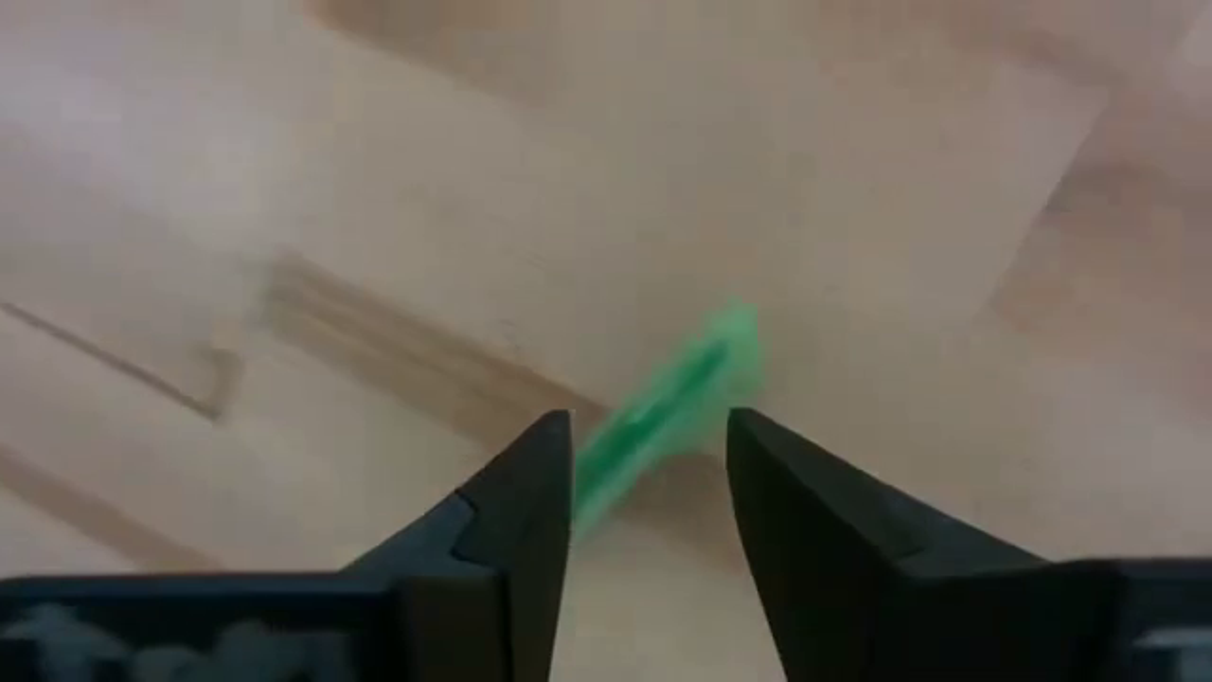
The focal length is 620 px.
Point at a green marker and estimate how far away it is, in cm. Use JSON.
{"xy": [661, 432], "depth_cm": 11.4}
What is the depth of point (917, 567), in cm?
5.8
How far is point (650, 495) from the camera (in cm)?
11.7
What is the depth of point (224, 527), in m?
0.138
